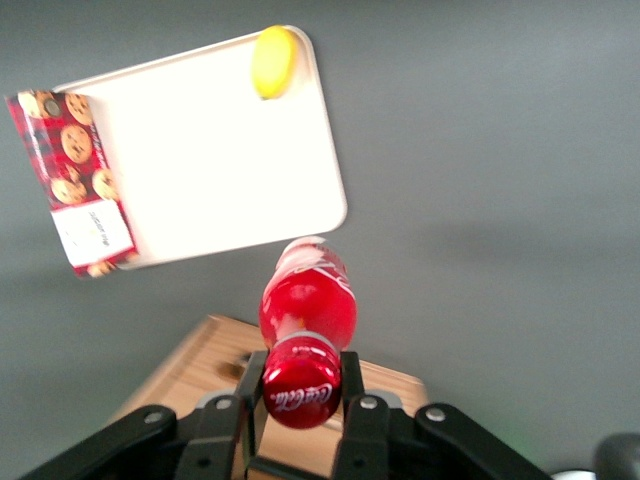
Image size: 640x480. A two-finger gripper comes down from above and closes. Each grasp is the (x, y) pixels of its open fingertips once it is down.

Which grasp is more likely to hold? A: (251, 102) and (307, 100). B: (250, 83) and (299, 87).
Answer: B

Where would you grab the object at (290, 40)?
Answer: [[247, 66], [307, 67]]

